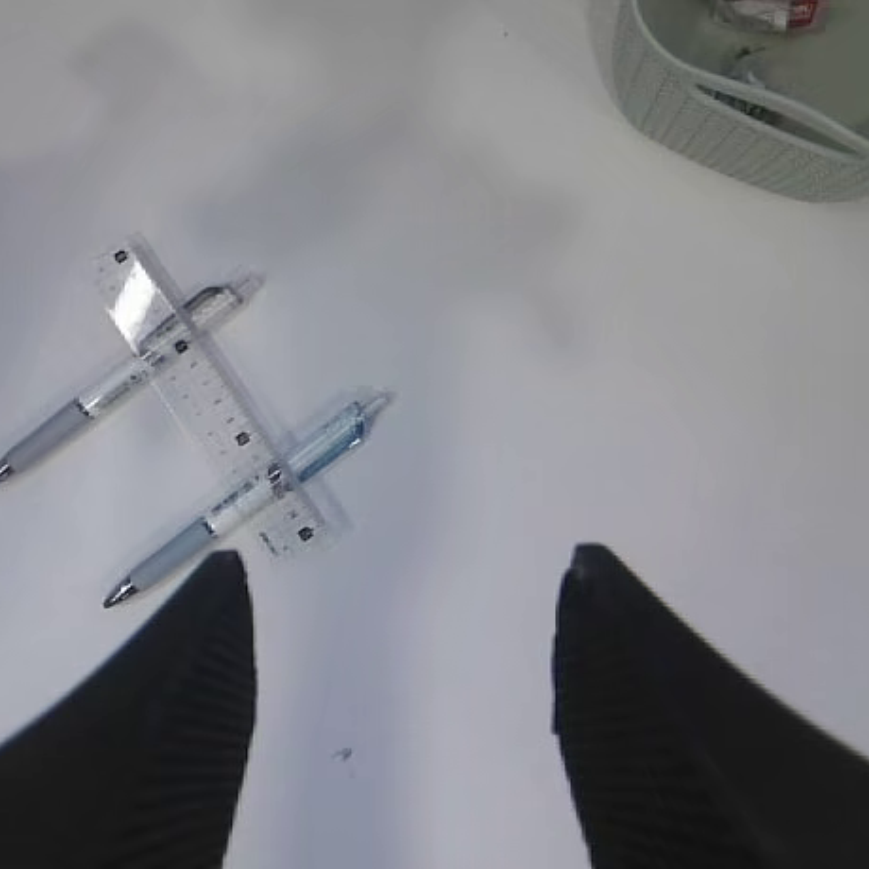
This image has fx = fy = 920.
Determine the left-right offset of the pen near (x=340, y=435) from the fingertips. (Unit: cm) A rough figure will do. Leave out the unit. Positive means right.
-2

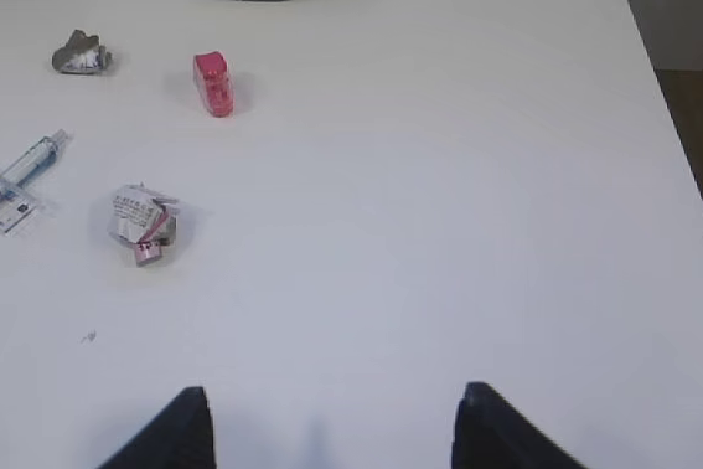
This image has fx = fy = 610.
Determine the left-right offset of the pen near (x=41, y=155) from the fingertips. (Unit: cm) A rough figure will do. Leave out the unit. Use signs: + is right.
-18

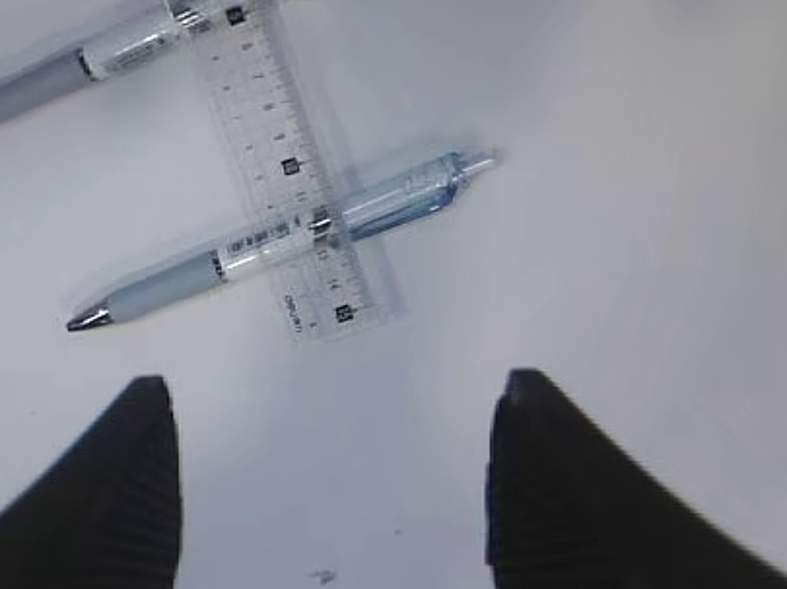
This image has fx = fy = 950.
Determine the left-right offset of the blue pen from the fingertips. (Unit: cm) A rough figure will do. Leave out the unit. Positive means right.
3

